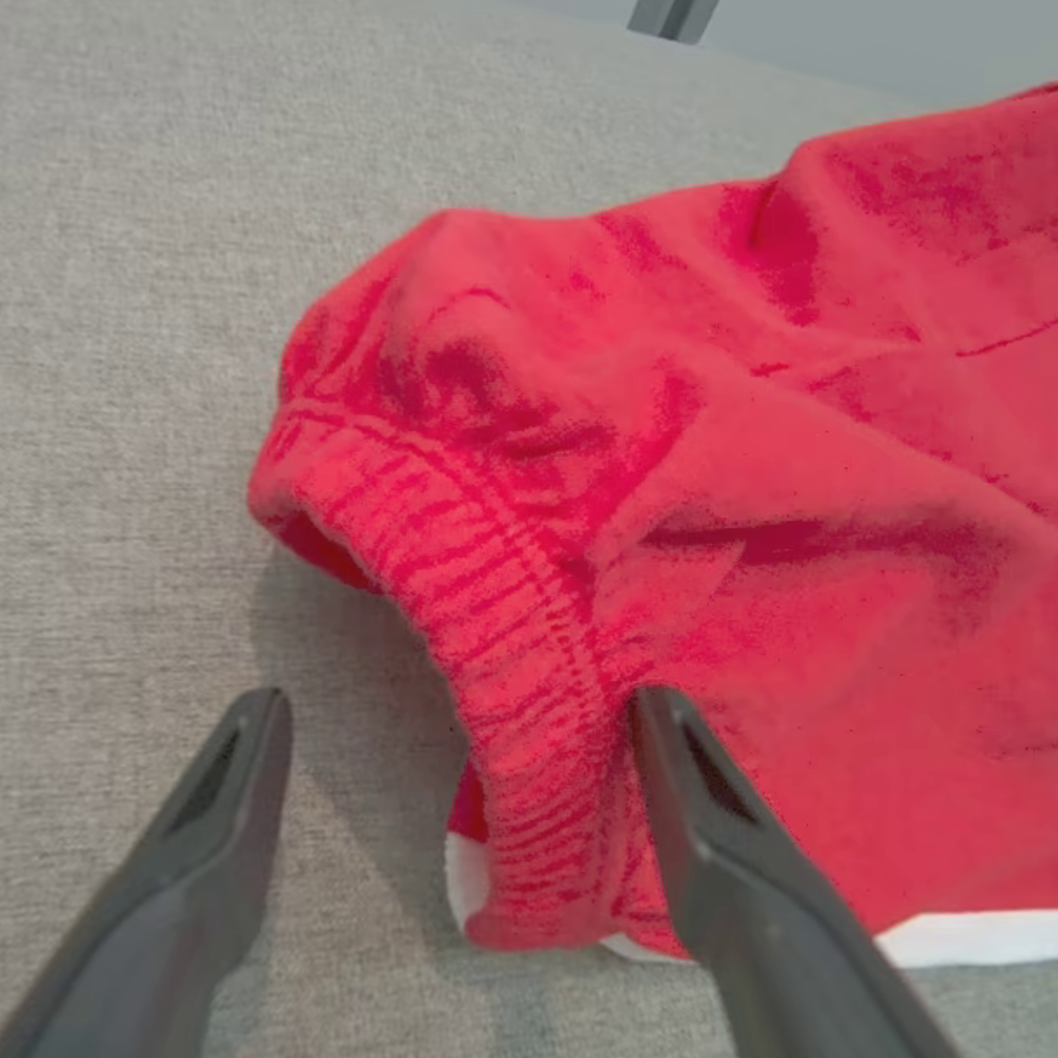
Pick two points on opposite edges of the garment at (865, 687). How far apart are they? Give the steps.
True size ≈ 16.8 cm
Endpoints: (759, 181), (924, 967)
Size in pixels = √((924 - 759)² + (967 - 181)²) = 803 px
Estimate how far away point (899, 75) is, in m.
0.670
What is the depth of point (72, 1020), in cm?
6.4
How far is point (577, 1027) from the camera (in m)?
0.152
